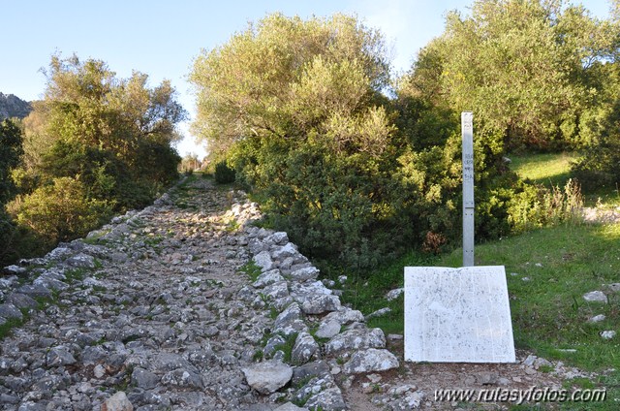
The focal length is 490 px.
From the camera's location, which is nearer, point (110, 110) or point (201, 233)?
point (201, 233)

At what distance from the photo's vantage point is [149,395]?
4.76 m

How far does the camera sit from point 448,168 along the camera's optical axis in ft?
40.5

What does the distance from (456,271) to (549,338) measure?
1.46 metres

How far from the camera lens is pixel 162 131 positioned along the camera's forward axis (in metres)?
29.3

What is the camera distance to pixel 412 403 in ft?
14.4

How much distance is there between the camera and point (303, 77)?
43.8 ft

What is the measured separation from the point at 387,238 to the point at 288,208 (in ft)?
9.05

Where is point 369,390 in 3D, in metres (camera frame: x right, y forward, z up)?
(0.58, 4.82, -1.80)

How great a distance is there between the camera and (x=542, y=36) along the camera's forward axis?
519 inches

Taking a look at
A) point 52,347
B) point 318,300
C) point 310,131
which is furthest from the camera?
point 310,131

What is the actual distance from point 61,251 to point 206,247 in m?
3.62

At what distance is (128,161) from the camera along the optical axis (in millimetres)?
26328

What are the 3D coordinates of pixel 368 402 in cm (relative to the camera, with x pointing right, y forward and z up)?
(55, 462, -184)

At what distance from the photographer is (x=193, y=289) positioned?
862cm

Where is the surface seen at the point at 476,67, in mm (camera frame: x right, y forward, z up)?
(4780, 14211, 3972)

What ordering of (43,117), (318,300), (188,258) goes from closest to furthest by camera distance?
(318,300) < (188,258) < (43,117)

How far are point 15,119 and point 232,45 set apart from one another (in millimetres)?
15920

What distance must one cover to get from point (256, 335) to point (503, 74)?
10685 mm

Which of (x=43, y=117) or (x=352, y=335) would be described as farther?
(x=43, y=117)

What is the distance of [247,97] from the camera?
49.9ft

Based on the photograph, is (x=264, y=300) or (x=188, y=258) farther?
(x=188, y=258)

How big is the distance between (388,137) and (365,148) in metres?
0.68
